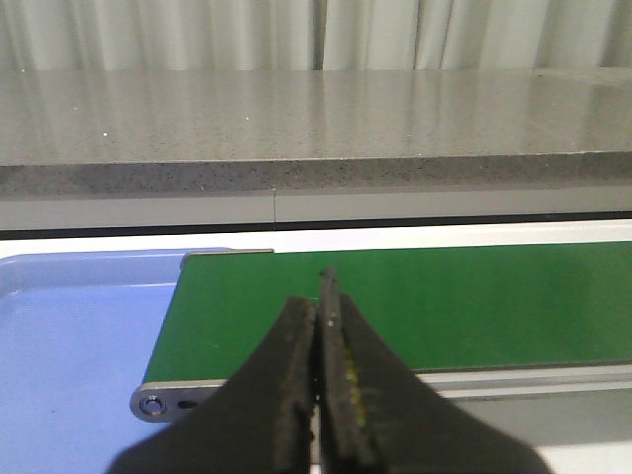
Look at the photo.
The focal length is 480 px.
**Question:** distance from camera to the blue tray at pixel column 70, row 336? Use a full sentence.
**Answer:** The camera sees the blue tray at pixel column 70, row 336 at a depth of 42.1 centimetres.

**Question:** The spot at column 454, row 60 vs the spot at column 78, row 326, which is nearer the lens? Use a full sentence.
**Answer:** Of the spot at column 454, row 60 and the spot at column 78, row 326, the one in front from the camera's view is the spot at column 78, row 326.

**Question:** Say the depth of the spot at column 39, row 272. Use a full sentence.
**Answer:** In camera coordinates, the spot at column 39, row 272 has a depth of 47.6 centimetres.

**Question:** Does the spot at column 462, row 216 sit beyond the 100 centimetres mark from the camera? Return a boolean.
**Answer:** false

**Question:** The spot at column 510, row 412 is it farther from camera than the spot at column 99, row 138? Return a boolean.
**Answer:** false

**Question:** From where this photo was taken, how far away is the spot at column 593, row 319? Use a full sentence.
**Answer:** The distance between the camera and the spot at column 593, row 319 comes out to 34.2 centimetres.

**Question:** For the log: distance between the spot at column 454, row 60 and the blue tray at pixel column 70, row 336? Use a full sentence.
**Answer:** The distance of the spot at column 454, row 60 from the blue tray at pixel column 70, row 336 is about 102.6 centimetres.

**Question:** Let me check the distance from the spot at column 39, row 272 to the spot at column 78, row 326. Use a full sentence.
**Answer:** The spot at column 78, row 326 lies at a distance from the spot at column 39, row 272 of about 8.5 centimetres.

